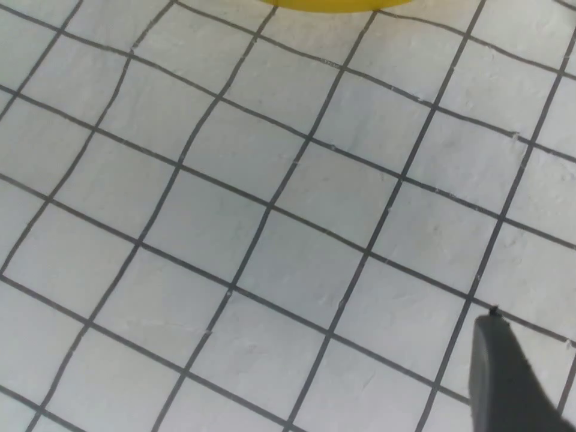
Please determine how far apart the point at 386,291 and the point at 200,22 are. Measure in centimetres. No need to be exact. Answer in a sentence.
Answer:
The distance from the point at 386,291 to the point at 200,22 is 17 cm.
Please determine how far apart the point at 554,206 and the point at 103,194 are. Measure in centimetres. No need to be exact. Answer in a sentence.
Answer:
The distance from the point at 554,206 to the point at 103,194 is 21 cm.
Please determine how far apart the point at 237,191 and the point at 1,144 are. Measure in centimetres. No need to be exact. Answer in a sentence.
Answer:
The distance from the point at 237,191 to the point at 1,144 is 12 cm.
Is distance camera to the point at 237,191 smaller than 60 cm?
Answer:
yes
Give me the range from the camera to the point at 1,144. Measure in centimetres. No need to be exact. Answer in a sentence.
Answer:
The range from the camera to the point at 1,144 is 28 cm.
is the point at 200,22 behind the point at 386,291 depth-wise
Answer:
yes
